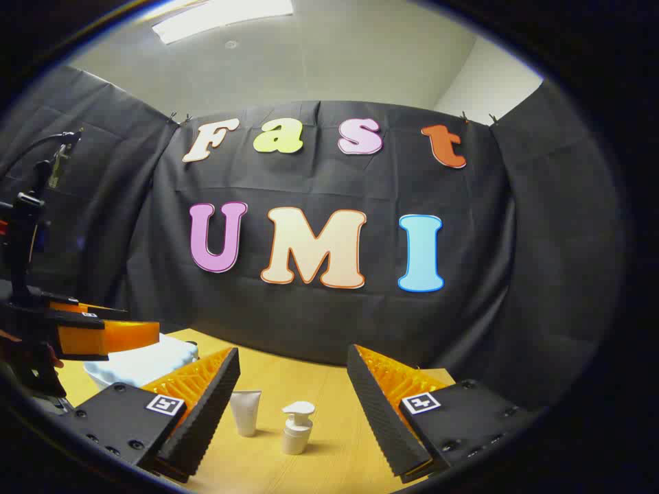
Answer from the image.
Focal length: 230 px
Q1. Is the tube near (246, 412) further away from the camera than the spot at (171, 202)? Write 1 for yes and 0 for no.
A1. 0

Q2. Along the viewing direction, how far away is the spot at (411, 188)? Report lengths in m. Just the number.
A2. 0.82

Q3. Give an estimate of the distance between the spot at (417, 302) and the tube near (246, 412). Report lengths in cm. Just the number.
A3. 63

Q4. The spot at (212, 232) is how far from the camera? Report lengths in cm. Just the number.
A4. 75

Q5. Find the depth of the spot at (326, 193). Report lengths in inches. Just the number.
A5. 33

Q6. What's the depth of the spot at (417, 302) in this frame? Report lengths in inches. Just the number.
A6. 27

